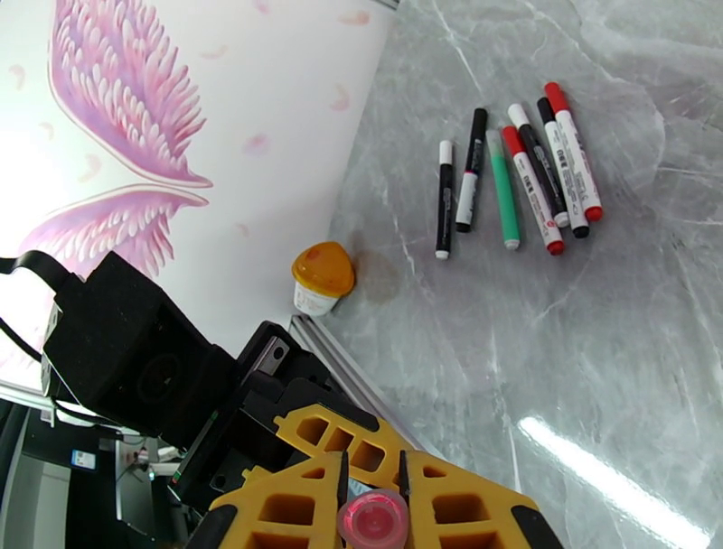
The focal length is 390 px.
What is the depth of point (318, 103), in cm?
69.0
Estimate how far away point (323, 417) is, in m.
0.135
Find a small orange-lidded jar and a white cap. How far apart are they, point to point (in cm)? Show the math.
Small orange-lidded jar: pixel (322, 271), depth ≈ 57.5 cm
White cap: pixel (515, 111), depth ≈ 34.2 cm
Offset across the image ≈ 27.2 cm
Depth offset = 57.5 - 34.2 = 23.3 cm
Distance = √(offset across the image² + depth offset²) = √(27.2² + 23.3²) = 35.8 cm
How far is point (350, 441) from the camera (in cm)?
13.5
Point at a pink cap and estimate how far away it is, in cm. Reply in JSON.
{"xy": [372, 521], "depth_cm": 6.4}
